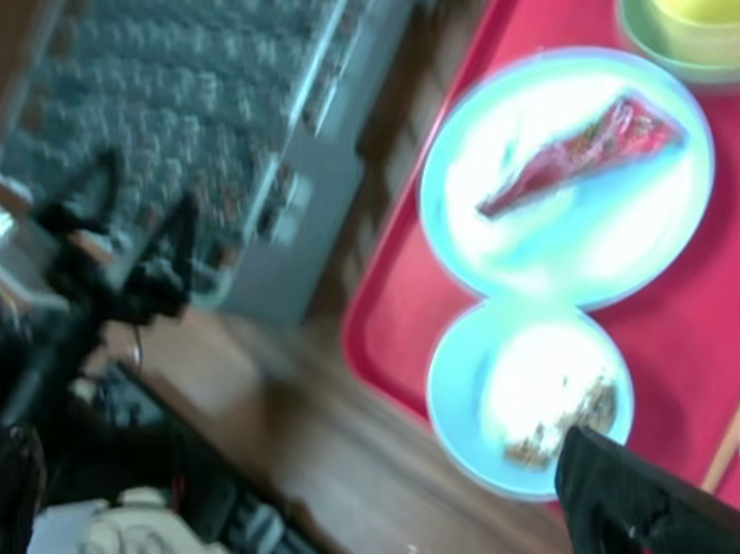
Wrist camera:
Keeping the camera still, which direction would the large white plate near x=575, y=250 have to move to be centred left-to-right in the image? Answer left or right.

Left.

Which way must the large white plate near x=575, y=250 move to reach the red tray near x=690, y=328, left or right?

Right.

Is the large white plate near x=575, y=250 narrow enough for a 90 mm grip? Write 1 for yes and 0 for no.

0

